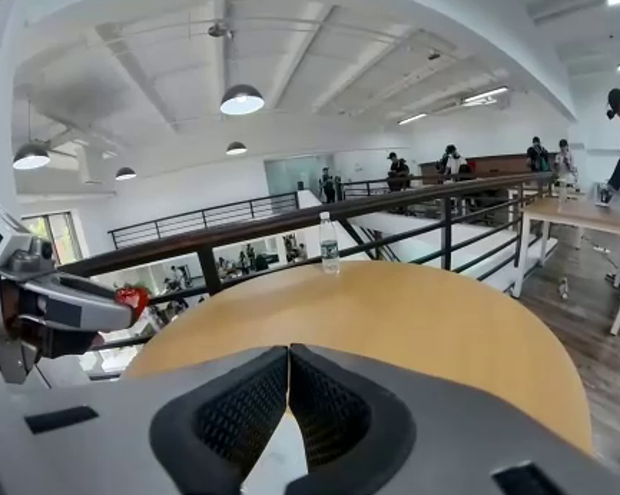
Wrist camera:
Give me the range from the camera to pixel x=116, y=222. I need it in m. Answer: 4.550 m
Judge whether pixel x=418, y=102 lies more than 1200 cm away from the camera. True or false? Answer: false
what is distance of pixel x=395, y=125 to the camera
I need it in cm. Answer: 664.8 cm
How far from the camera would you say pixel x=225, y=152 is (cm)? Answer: 527.5 cm
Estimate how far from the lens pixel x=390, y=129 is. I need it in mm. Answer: 6611 mm
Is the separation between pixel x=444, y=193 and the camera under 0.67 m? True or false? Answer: false
